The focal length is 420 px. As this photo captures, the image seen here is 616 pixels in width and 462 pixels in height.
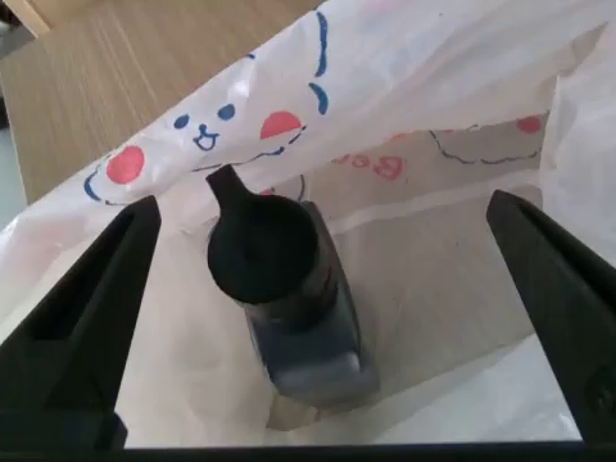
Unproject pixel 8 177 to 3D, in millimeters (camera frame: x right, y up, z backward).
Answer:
(-965, 172, -1303)

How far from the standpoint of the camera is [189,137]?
0.109 meters

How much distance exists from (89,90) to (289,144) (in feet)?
1.056

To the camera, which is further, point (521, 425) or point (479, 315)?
point (479, 315)

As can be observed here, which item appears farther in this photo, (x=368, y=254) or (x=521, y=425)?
(x=368, y=254)

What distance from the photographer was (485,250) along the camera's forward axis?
0.223 m

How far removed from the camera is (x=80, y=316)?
83mm

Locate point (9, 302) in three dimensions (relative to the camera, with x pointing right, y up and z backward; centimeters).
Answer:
(-9.7, -2.3, -13.2)

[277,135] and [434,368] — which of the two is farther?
[434,368]

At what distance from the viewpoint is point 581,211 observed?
0.186 metres

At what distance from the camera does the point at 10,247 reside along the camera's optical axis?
0.123 m

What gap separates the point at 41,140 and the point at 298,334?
325 millimetres

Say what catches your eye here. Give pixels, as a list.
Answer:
- shopping bag [419, 77]

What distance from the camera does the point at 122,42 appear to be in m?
0.389

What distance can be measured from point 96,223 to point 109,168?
0.076 ft

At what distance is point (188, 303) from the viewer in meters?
0.200

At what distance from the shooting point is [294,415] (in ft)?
0.663

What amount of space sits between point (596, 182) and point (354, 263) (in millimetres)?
116
